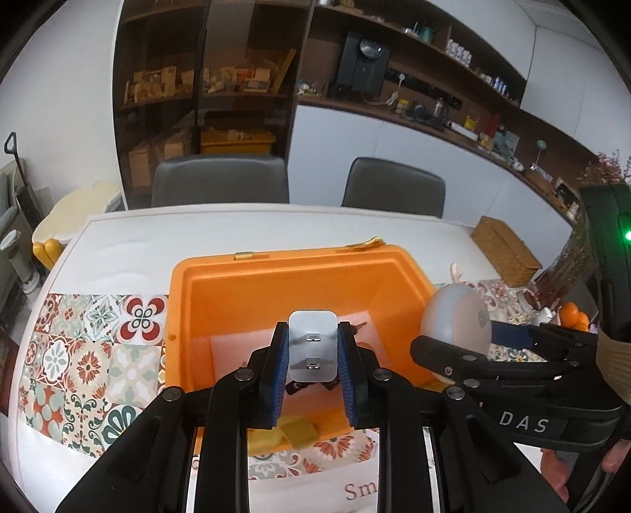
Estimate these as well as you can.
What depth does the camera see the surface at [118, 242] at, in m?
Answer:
0.427
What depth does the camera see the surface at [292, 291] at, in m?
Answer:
0.300
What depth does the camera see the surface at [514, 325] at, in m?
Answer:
0.134
